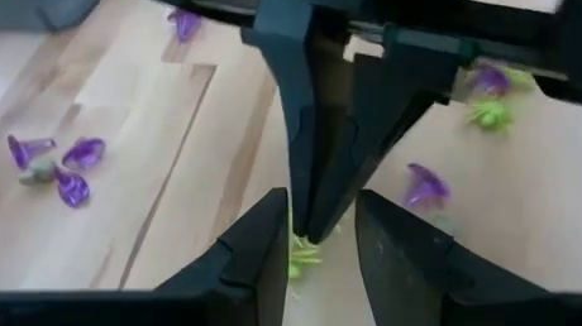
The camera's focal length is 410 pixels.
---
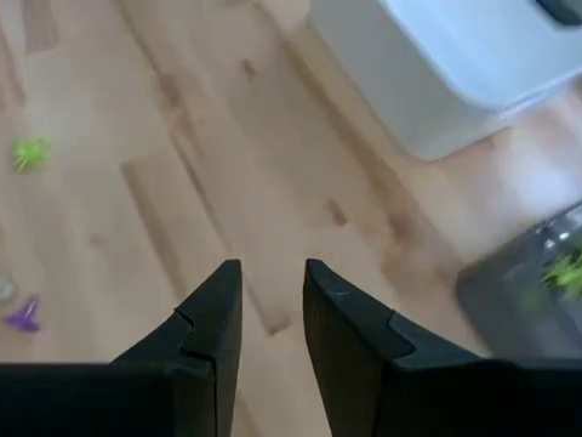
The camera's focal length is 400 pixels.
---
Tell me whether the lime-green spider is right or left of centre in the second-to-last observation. right
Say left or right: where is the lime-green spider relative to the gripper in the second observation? left
